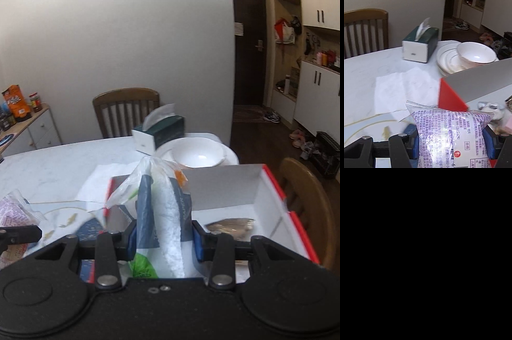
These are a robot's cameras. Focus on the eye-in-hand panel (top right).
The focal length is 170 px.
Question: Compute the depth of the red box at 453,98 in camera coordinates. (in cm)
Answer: 29.7 cm.

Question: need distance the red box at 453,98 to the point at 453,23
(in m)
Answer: 2.854 m.

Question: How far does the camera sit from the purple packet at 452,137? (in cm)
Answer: 11.4 cm.

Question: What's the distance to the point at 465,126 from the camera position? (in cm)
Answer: 11.8 cm.

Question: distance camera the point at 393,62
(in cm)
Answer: 55.7 cm.

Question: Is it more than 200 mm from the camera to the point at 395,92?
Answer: Yes.

